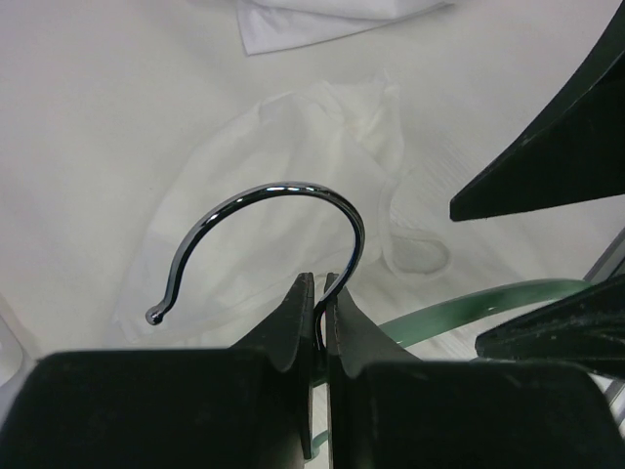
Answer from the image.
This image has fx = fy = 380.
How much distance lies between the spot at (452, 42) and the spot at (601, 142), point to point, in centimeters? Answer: About 26.8 cm.
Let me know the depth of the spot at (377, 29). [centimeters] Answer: It's about 36.4 cm away.
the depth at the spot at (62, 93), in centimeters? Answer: 32.6 cm or so.
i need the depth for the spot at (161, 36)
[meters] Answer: It's 0.344 m away.
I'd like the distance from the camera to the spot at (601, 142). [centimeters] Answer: Roughly 14.8 cm.
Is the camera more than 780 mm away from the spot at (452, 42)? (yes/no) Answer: No
